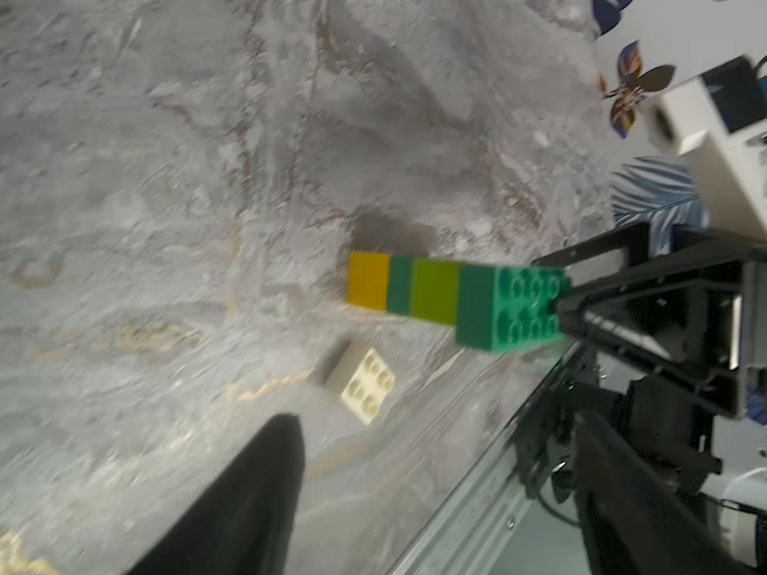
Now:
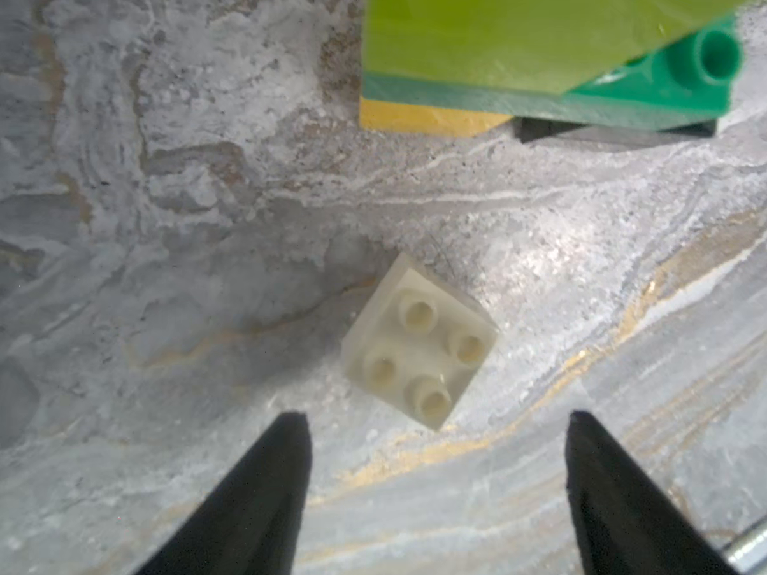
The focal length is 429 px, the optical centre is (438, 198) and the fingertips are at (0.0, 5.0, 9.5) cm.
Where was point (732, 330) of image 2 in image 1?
[455, 386]
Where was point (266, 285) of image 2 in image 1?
[295, 355]
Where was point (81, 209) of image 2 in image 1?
[229, 310]
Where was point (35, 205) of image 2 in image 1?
[208, 306]
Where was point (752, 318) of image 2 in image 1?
[461, 381]
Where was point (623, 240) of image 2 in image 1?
[426, 342]
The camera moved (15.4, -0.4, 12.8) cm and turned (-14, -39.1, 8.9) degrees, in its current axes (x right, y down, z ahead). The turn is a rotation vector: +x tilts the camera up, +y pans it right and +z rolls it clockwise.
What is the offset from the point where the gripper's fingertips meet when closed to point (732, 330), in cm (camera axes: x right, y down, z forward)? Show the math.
Match in image 1: (455, 386)
Lens distortion: small
Corrected for the turn = (455, 386) rotated by (14, 39.1, -8.9) degrees = (830, 276)
Disparity in x = 830 − 732 = 98 px
Pixels from centre = 830 − 438 = 392 px
Depth = (focal length × move right − pixels from centre × move ahead) / disparity = (429 × 15.4 − 392 × 12.8) / 98 = (6606.6 − 5017.6) / 98 = 1589 / 98 = 16.2 cm
Right of the camera ≈ 11.2 cm
Down from the camera ≈ 4.7 cm
Offset = (right, down, depth) − fingertips = (11.2, 4.7, 16.2) − (0.0, 5.0, 9.5) = (11.2, -0.3, 6.7) cm
Would closing now pinch that exact spot? no
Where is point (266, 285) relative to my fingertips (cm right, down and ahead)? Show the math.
Match in image 1: (295, 355)
Lens distortion: small
Corrected for the turn = (295, 355) rotated by (14, 39.1, -8.9) degrees = (618, 239)
Disparity in x = 618 − 266 = 352 px
Pixels from centre = 618 − 438 = 180 px
Depth = (focal length × move right − pixels from centre × move ahead) / disparity = (429 × 15.4 − 180 × 12.8) / 352 = (6606.6 − 2304) / 352 = 4302.6 / 352 = 12.2 cm
Right of the camera ≈ -4.9 cm
Down from the camera ≈ 2.3 cm
Offset = (right, down, depth) − fingertips = (-4.9, 2.3, 12.2) − (0.0, 5.0, 9.5) = (-4.9, -2.7, 2.7) cm
Would closing now pinch that exact spot? no
